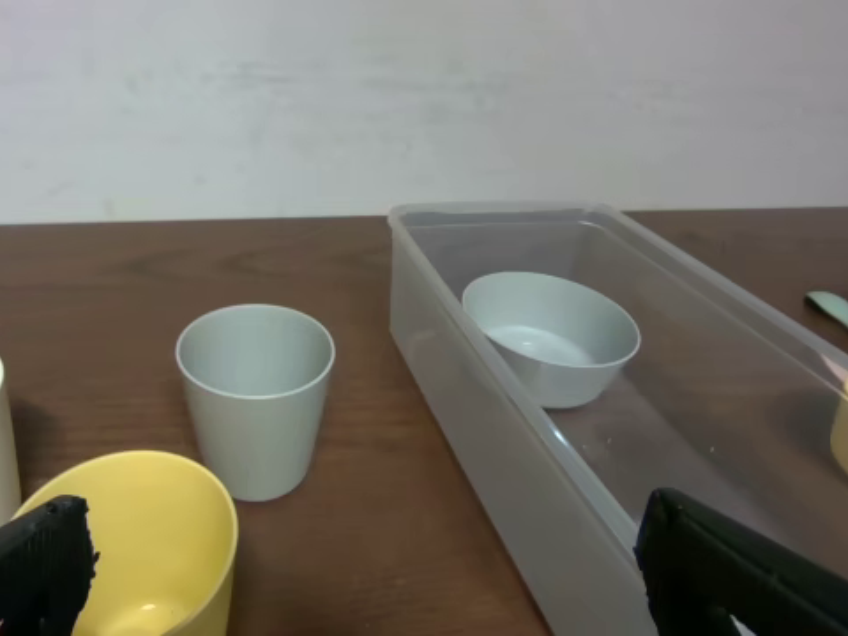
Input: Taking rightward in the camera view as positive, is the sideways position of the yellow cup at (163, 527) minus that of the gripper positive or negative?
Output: negative
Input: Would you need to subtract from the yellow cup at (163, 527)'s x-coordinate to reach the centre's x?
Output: no
